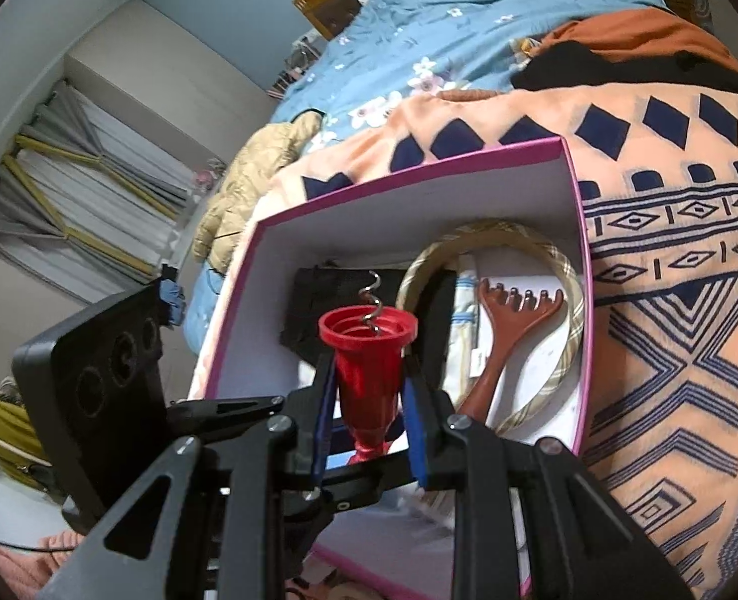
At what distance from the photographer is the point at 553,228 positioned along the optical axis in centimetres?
19.7

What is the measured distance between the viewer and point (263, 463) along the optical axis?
0.063m

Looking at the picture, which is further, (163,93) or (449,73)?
(163,93)

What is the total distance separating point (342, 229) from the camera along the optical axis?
28.0cm

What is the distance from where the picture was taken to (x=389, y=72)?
636 mm

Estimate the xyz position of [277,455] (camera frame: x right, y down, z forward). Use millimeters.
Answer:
(-23, 39, 69)

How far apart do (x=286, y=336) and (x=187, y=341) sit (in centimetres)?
89.2

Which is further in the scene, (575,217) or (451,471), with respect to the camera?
(575,217)

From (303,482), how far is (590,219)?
240 mm

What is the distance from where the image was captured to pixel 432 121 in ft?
1.013

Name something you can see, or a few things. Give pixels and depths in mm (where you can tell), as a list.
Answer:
- brown toothed scratcher (503, 334): 208 mm
- open pink-rimmed white box (582, 253)
- metal spiral (377, 307)
- plaid headband (572, 313): 168 mm
- patterned orange blanket (680, 324)

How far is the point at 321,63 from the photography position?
1242 mm

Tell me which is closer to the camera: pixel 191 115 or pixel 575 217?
pixel 575 217

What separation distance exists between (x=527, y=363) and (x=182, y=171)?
264.1 cm

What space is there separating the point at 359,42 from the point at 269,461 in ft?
5.099

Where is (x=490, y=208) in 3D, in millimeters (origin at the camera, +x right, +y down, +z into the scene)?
(88, -65, 204)

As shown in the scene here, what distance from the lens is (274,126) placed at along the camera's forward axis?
0.877 metres

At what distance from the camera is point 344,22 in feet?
4.120
